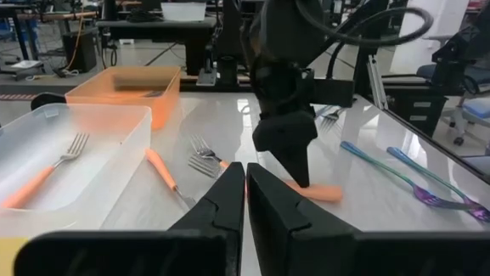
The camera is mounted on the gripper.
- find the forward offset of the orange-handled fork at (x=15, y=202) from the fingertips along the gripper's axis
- 17.2 cm
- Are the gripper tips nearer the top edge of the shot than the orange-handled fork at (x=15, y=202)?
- Yes
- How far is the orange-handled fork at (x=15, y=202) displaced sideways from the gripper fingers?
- 25.1 cm to the left
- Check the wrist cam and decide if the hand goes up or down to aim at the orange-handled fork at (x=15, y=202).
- Down
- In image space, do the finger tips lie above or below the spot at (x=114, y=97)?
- Below
